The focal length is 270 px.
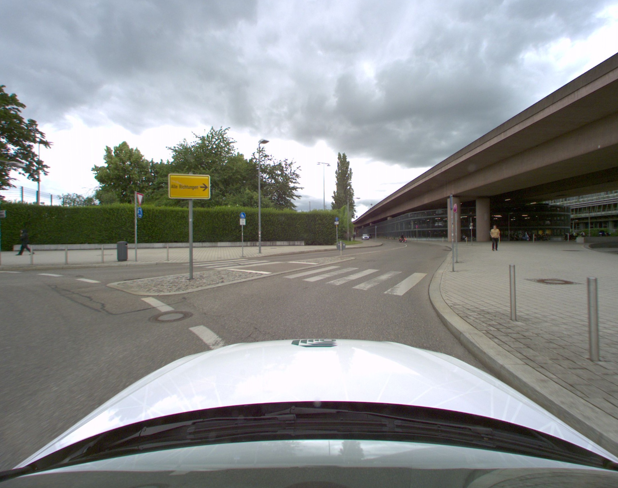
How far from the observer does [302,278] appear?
9574 millimetres

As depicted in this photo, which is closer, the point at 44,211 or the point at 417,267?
the point at 417,267

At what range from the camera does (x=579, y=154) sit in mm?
22648

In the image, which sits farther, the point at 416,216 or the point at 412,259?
the point at 416,216

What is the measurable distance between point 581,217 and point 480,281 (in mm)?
98267

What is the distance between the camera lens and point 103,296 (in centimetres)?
686

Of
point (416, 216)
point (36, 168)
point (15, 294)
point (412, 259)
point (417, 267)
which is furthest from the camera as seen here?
point (416, 216)

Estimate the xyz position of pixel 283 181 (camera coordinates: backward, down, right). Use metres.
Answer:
(-31.35, -7.12, -2.97)

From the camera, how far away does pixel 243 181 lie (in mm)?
34836

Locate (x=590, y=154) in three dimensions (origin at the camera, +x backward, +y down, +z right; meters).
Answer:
(-22.51, -7.41, 23.54)

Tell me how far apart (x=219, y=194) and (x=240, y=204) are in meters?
4.19

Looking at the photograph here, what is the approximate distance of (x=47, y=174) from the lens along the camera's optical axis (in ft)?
86.3

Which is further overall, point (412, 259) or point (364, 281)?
point (412, 259)

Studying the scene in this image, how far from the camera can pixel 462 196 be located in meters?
46.9

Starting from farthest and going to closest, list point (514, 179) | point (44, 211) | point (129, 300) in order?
point (514, 179), point (44, 211), point (129, 300)

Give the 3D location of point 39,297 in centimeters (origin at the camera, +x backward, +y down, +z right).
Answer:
(-667, 127, -654)

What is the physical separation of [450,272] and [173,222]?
2422 centimetres

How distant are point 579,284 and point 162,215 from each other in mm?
28507

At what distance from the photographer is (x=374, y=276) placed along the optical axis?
9.75 m

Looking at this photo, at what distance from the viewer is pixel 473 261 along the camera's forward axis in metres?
13.6

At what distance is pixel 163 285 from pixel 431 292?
24.8ft

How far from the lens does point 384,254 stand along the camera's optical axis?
63.9 ft

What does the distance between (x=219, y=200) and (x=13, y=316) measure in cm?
2729
